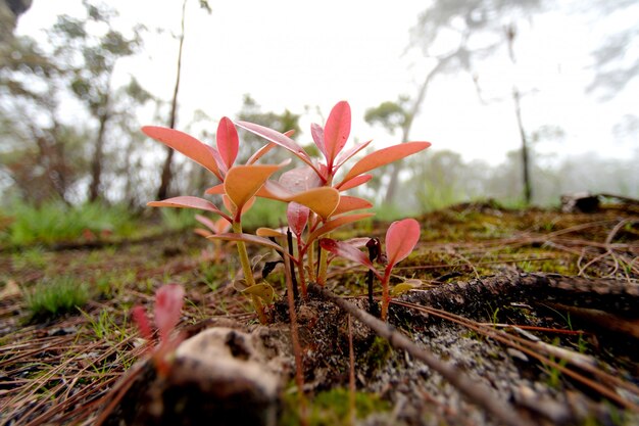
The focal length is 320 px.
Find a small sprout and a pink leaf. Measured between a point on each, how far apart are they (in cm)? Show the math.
Small sprout: at (295, 191), depth ≈ 15.2 cm
Pink leaf: at (384, 157), depth ≈ 15.4 cm
Difference across the image ≈ 4.5 cm
Depth difference = 15.4 − 15.2 = 0.2 cm
Distance = √(difference across the image² + depth difference²) = √(4.5² + 0.2²) = 4.5 cm
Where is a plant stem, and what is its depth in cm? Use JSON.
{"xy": [248, 273], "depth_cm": 16.4}
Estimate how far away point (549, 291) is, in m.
0.157
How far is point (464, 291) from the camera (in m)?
0.169
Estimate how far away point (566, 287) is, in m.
0.153
